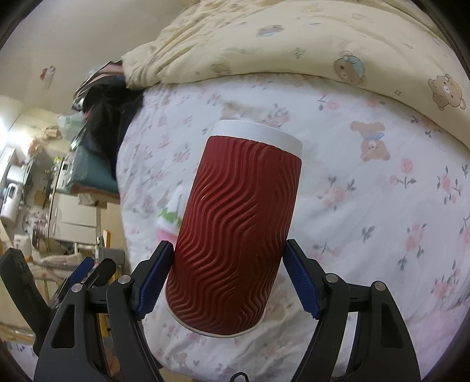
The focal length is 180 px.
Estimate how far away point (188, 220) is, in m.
0.10
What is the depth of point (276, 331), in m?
0.20
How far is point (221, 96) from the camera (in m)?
0.37
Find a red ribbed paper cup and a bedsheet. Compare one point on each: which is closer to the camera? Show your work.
Red ribbed paper cup: at (237, 218), depth ~ 8.6 cm
Bedsheet: at (382, 206), depth ~ 15.8 cm
Compare the depths: 8.6 < 15.8
Closer to the camera: red ribbed paper cup
